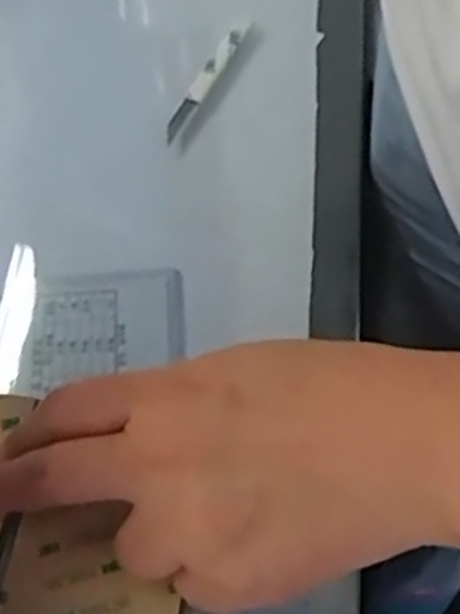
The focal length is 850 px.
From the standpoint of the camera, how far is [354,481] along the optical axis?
9.29 inches

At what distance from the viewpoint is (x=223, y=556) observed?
0.805ft

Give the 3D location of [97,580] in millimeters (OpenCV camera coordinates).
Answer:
(-45, 93, 283)

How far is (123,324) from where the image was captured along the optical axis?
0.451 m

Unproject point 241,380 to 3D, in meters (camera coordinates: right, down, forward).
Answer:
(0.004, 0.022, 0.257)

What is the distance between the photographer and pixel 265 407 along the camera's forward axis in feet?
0.824

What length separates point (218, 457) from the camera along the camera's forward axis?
9.71 inches

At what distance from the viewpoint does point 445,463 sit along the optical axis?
0.750ft

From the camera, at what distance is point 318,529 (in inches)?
9.29

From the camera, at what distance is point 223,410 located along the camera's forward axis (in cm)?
25.2

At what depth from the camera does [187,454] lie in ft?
0.815

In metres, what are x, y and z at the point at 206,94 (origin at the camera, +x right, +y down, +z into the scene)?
(-0.012, -0.124, 0.530)
